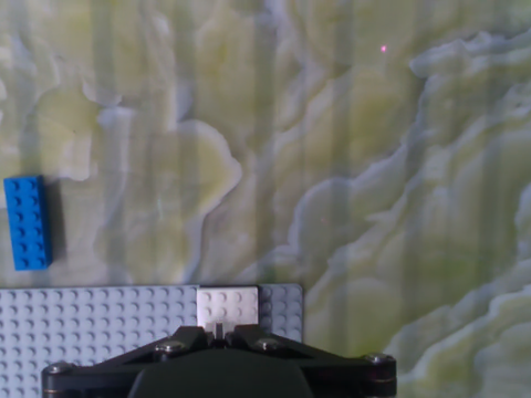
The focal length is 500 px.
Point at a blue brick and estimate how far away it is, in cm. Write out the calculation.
Pixel: (30, 236)
Edge pixels: (22, 177), (34, 268)
Apparent size = √((34 − 22)² + (268 − 177)²) = 92 px
True size ≈ 4.6 cm
Depth = focal length × true size ÷ apparent size = 500 × 4.6 ÷ 92 = 25.0 cm
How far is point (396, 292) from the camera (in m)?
0.274
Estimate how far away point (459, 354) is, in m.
0.282
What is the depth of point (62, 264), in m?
0.264
